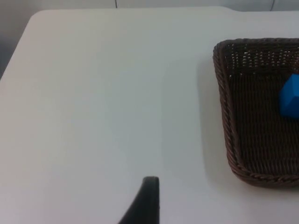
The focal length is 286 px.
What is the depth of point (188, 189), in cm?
41.9
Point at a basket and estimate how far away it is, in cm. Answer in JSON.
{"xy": [224, 107], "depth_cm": 43.1}
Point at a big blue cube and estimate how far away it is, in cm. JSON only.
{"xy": [290, 95], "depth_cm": 45.8}
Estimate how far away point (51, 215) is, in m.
0.400
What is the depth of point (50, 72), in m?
0.589
